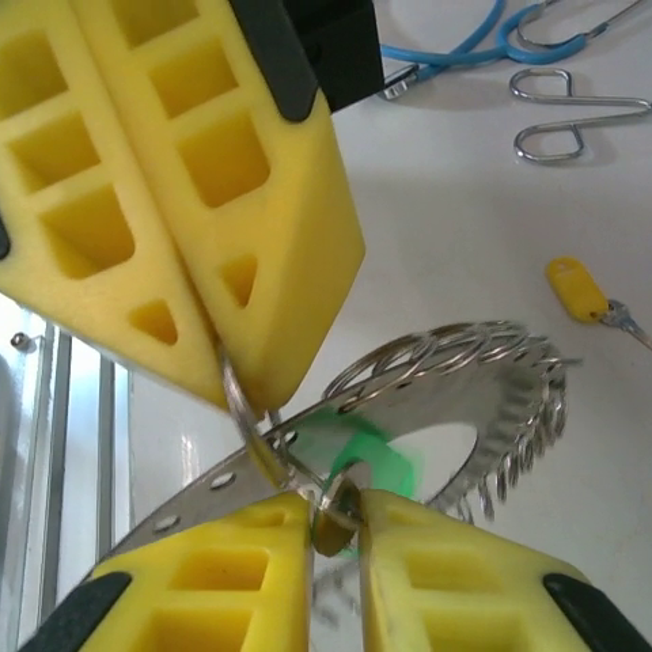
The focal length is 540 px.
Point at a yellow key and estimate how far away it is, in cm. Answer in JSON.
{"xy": [572, 284], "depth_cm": 31.0}
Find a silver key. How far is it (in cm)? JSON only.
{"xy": [618, 318], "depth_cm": 29.9}
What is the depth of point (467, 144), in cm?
38.8
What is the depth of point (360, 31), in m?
0.121
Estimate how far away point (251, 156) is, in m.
0.071
